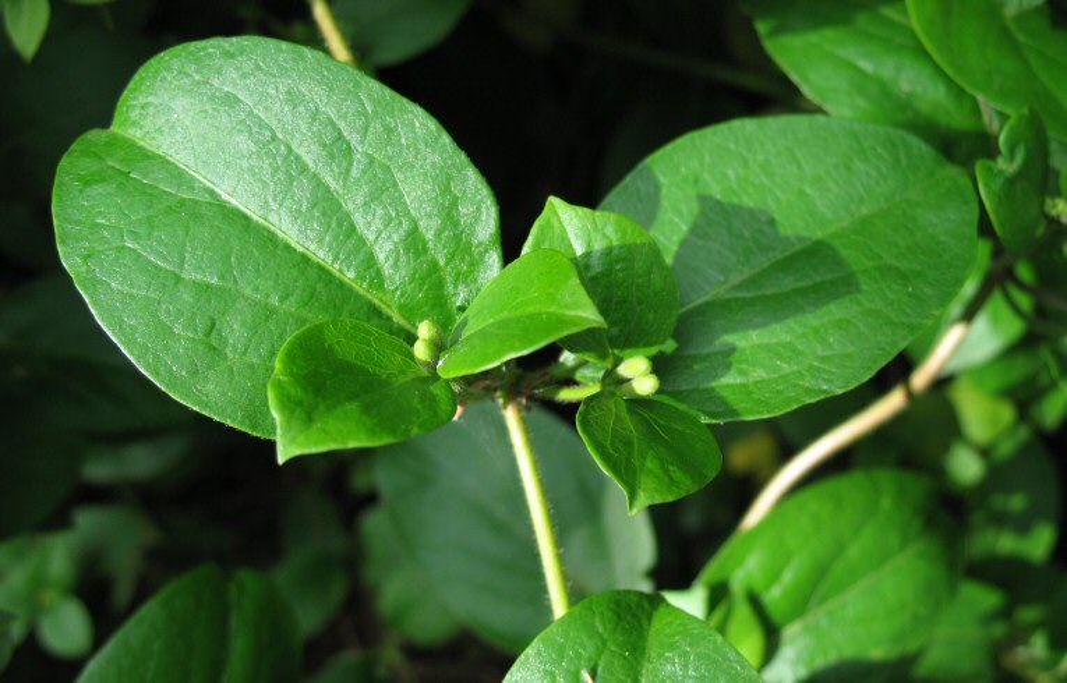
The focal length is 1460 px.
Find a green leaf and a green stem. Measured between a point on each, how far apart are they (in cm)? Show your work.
Green leaf: at (267, 218), depth ≈ 15.9 cm
Green stem: at (537, 505), depth ≈ 16.0 cm
Gap across the image ≈ 4.3 cm
Depth gap = 16.0 - 15.9 = 0.1 cm
Distance = sqrt(gap across the image^2 + depth gap^2) = sqrt(4.3^2 + 0.1^2) = 4.3 cm
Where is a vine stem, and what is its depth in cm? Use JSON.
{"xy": [878, 407], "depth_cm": 21.0}
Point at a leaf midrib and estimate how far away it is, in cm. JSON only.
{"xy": [271, 229], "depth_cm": 15.9}
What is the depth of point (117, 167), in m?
0.160
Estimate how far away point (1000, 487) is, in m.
0.260
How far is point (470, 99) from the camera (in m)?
0.260
